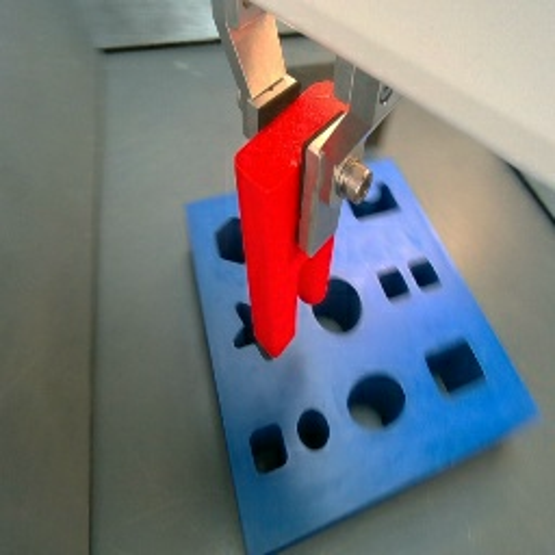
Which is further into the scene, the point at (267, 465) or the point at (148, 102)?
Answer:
The point at (148, 102).
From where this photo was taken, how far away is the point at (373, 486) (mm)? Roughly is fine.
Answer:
221 mm.
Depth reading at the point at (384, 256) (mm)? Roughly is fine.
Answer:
310 mm.
